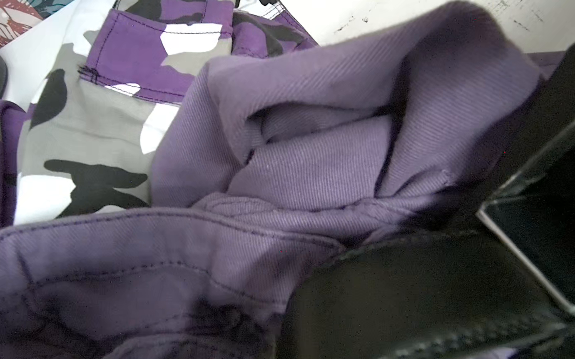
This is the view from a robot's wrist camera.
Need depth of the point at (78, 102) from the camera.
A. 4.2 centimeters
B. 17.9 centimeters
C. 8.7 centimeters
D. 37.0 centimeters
B. 17.9 centimeters
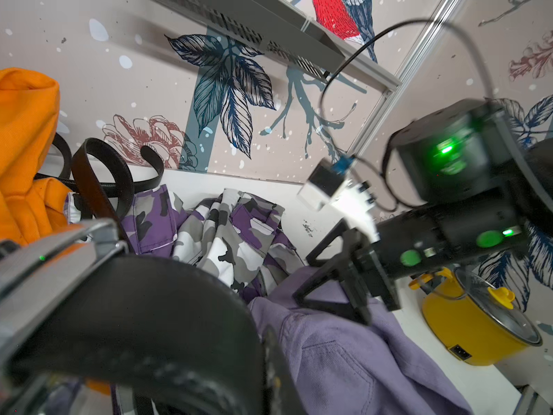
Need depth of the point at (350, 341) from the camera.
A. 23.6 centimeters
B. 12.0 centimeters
A. 23.6 centimeters
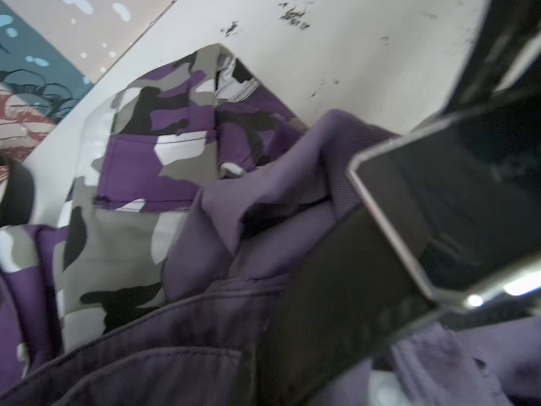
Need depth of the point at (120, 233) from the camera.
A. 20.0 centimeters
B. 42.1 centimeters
A. 20.0 centimeters
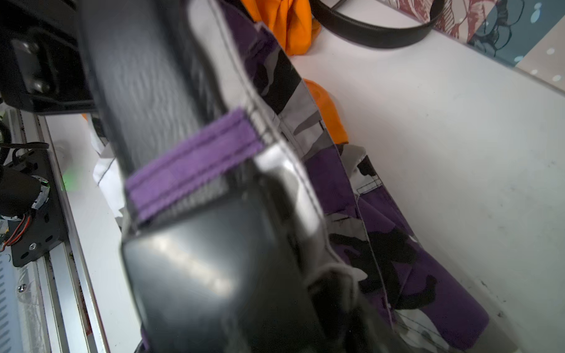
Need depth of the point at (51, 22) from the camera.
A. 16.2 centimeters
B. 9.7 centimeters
B. 9.7 centimeters
